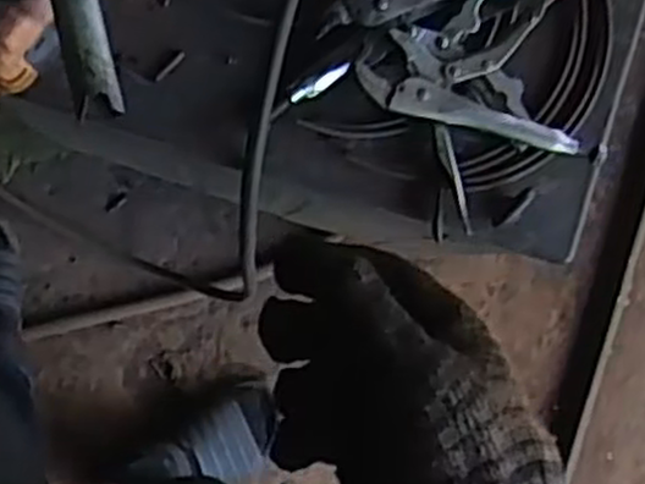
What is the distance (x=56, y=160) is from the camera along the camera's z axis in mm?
1194

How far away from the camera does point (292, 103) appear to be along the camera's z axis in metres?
0.70

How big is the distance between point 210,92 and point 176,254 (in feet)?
1.74

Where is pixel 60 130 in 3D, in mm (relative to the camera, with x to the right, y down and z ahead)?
(-293, -125, 1063)

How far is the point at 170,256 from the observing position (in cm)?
120.9

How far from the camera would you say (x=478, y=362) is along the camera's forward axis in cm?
37.0

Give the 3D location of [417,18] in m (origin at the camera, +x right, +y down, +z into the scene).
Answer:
(0.068, -0.161, 0.699)

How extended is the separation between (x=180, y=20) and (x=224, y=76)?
0.05 meters

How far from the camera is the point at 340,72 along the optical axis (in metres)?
0.70

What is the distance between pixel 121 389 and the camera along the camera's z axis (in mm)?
1206

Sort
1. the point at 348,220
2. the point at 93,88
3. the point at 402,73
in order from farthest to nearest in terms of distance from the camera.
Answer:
the point at 348,220 > the point at 402,73 > the point at 93,88

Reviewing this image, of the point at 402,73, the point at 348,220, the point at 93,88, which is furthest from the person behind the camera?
the point at 348,220

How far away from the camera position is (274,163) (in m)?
0.70

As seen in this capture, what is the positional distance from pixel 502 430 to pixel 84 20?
0.715 feet

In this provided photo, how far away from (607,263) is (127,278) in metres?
0.62

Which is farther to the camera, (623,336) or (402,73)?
(623,336)

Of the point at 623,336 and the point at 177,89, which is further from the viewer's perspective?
the point at 623,336

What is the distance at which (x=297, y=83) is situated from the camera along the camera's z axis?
0.70 m

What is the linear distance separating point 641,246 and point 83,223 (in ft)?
2.37

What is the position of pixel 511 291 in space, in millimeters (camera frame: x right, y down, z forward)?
(245, 65, 1252)

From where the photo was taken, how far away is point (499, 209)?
2.366ft

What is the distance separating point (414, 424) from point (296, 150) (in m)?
0.40

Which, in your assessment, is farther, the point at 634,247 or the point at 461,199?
the point at 634,247
